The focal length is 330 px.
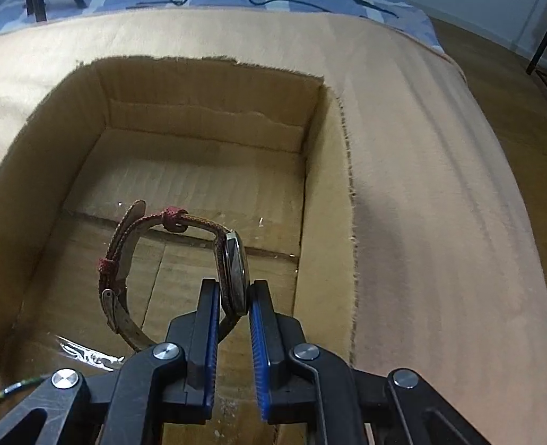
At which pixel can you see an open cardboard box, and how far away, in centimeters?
(312, 110), 20.3 centimeters

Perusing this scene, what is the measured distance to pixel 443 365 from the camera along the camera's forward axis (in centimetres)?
17.1

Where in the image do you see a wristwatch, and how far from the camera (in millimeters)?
[168,258], 178 millimeters

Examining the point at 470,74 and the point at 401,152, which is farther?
the point at 470,74

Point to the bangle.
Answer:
(15,388)

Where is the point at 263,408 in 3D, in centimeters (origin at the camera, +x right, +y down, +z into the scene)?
(-0.1, 4.4, 6.9)

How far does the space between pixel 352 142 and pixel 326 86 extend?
7.4cm

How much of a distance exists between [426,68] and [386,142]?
16.9cm

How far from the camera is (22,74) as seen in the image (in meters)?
0.251

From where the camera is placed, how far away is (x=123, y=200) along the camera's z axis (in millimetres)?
191

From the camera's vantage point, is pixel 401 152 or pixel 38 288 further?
pixel 401 152

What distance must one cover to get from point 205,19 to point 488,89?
118.4 cm

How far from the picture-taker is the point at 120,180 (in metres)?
0.198

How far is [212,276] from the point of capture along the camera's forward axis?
0.176 metres

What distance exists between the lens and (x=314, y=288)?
15.5 cm

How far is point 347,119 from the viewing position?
10.20 inches

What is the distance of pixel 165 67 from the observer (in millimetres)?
185

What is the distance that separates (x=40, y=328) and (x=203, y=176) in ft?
0.463

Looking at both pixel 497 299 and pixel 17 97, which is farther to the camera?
pixel 17 97

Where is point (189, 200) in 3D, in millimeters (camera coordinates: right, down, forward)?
(-52, -14, 198)
